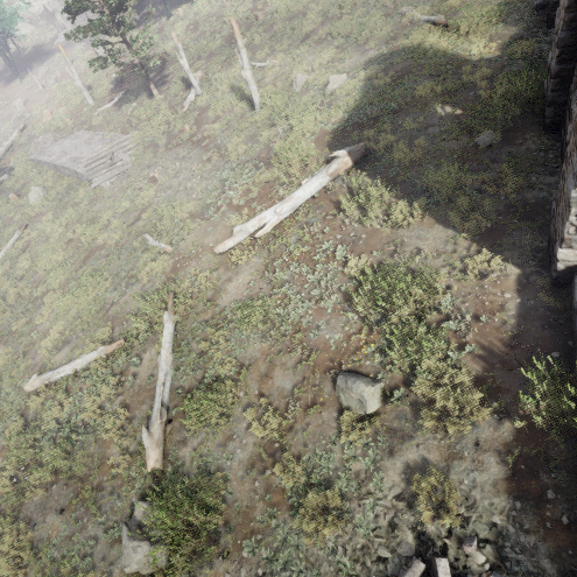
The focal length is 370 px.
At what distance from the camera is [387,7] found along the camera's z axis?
693 inches

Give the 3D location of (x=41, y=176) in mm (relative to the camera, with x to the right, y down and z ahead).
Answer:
(-17798, -8063, 26016)

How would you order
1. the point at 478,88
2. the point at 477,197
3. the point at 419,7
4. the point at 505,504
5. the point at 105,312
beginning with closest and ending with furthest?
1. the point at 505,504
2. the point at 477,197
3. the point at 478,88
4. the point at 105,312
5. the point at 419,7

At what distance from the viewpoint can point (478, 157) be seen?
9.94 metres

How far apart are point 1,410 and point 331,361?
37.9 ft

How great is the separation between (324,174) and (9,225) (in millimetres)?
23052

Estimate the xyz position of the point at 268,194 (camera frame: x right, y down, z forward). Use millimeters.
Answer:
(-670, -3120, 12209)

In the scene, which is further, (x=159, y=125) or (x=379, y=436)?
(x=159, y=125)

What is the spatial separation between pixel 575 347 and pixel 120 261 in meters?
14.6

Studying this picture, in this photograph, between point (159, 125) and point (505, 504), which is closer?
point (505, 504)

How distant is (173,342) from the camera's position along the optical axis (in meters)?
10.4

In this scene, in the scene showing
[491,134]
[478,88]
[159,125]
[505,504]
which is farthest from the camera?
[159,125]

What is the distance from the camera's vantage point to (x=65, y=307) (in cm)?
1435

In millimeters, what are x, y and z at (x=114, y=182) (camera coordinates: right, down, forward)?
(-9815, -5994, 20556)

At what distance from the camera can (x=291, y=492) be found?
734 centimetres

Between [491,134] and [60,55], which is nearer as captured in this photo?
[491,134]

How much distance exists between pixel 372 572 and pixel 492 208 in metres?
7.95

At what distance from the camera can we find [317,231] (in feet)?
35.5

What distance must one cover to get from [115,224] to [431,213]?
14.2 metres

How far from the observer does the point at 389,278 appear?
28.5ft

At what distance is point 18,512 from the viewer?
924 cm

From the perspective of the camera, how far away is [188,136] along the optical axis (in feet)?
65.0

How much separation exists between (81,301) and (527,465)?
572 inches
